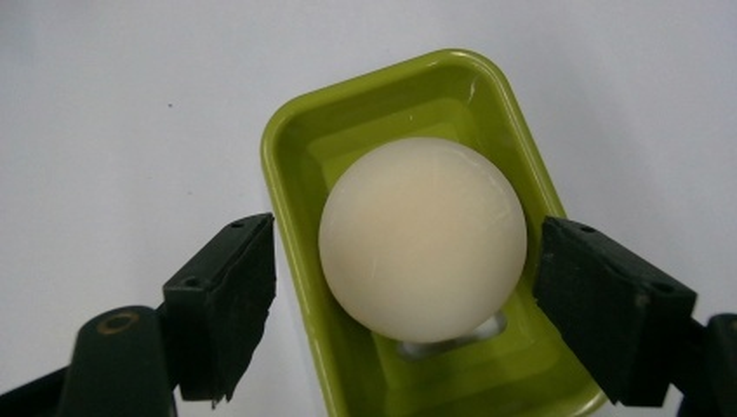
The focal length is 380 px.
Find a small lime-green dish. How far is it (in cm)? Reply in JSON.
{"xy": [383, 112], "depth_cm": 14.8}
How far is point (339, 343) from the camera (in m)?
0.125
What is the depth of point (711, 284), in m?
0.145
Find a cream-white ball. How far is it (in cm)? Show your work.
Location: (423, 237)
Opposite edges: (322, 268), (524, 216)
Size in pixels = sqrt((524 - 322)^2 + (268 - 216)^2) = 209 px
Physical size: about 6.7 cm
Depth = focal length * physical size / size in pixels = 380 * 6.7 / 209 = 12.2 cm
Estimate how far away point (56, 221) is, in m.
0.177
